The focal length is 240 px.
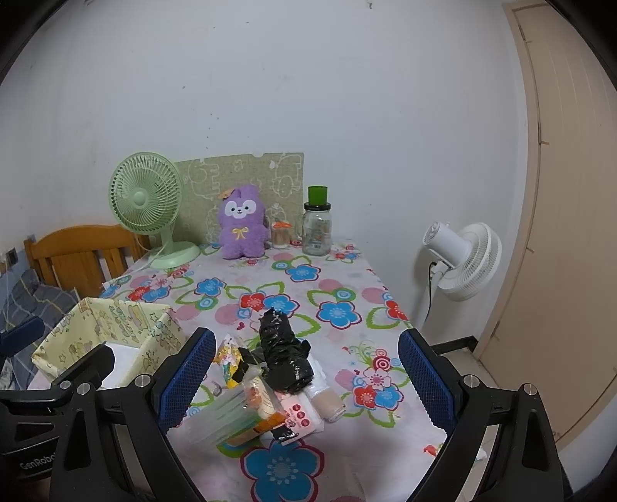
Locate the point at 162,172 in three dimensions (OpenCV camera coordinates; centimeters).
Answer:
(-34.0, -21.8, 45.7)

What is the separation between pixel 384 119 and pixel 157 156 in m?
0.67

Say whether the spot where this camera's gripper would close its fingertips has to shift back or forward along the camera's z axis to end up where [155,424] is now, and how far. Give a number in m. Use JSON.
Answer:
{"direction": "back", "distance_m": 0.083}

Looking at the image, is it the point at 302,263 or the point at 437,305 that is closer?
the point at 302,263

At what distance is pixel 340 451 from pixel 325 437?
0.03 meters

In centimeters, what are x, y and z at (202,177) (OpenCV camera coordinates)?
(-32.9, -27.3, 66.2)

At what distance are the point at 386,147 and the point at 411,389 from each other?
69.5 cm

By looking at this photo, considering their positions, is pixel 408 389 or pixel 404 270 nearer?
pixel 408 389

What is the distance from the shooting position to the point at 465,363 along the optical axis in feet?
3.54

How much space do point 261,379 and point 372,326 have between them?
0.725 ft

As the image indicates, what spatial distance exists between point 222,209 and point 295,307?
38.2 cm

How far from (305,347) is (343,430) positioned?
0.11 m

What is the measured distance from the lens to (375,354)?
324 millimetres

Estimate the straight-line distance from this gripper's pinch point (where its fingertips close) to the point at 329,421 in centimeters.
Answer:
17.6

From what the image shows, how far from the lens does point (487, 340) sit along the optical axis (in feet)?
3.33

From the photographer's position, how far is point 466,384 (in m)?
0.06

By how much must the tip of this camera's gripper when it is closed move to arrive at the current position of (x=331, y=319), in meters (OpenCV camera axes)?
(0.042, 0.059, 0.274)

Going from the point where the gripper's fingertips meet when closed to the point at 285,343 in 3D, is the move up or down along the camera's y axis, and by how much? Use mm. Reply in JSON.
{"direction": "down", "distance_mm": 54}

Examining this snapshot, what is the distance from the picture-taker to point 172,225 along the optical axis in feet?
2.05

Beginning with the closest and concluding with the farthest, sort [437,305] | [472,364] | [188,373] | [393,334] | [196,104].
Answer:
[188,373] → [393,334] → [196,104] → [437,305] → [472,364]

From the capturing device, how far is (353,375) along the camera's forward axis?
28.8cm

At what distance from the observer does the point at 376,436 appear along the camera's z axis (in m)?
0.20

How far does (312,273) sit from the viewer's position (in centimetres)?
56.0

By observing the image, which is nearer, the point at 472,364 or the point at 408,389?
the point at 408,389

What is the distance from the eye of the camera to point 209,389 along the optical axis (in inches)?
10.24

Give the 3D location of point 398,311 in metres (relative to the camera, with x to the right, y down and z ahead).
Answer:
(0.175, 0.089, 0.422)

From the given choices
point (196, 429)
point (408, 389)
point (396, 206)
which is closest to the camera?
point (196, 429)
